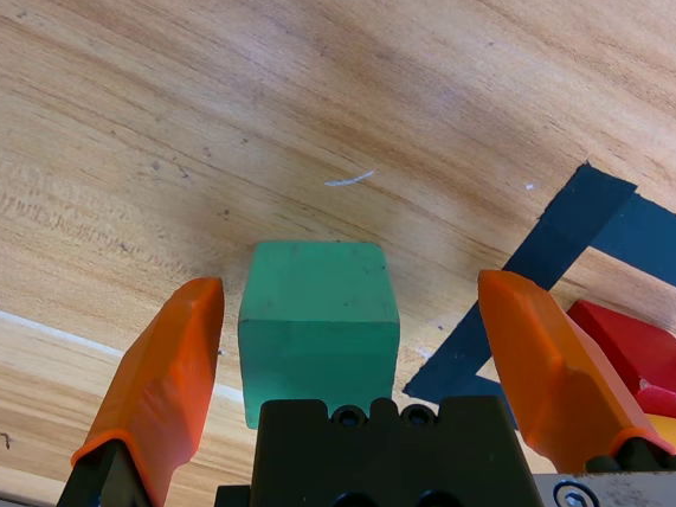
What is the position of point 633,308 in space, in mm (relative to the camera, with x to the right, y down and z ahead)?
(103, 19, 164)

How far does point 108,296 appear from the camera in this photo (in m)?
0.155

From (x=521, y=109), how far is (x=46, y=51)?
0.412 feet

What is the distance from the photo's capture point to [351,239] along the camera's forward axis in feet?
0.482

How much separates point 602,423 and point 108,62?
0.140m

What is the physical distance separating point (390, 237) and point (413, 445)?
0.084 metres

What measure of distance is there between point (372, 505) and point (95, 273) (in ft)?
0.411

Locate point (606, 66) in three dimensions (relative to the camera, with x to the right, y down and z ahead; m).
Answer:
(0.070, -0.049, 0.124)

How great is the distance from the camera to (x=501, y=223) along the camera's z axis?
146 millimetres

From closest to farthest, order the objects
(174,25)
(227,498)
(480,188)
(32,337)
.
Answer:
(227,498) → (174,25) → (480,188) → (32,337)

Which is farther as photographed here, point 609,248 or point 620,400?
point 609,248

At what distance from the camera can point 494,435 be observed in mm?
73

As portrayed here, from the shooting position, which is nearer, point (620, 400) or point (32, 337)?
point (620, 400)

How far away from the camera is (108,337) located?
0.539ft

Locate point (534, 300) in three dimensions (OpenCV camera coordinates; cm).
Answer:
(4.8, 1.2, 11.6)

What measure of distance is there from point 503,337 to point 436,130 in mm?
59

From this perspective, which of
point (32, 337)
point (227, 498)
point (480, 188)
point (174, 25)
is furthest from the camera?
point (32, 337)

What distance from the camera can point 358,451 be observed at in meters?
0.070

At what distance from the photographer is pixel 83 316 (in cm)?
15.9

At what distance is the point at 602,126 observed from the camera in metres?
0.131

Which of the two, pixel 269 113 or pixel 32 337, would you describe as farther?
pixel 32 337

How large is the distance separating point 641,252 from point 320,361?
0.368 ft

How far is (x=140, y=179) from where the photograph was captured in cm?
13.5
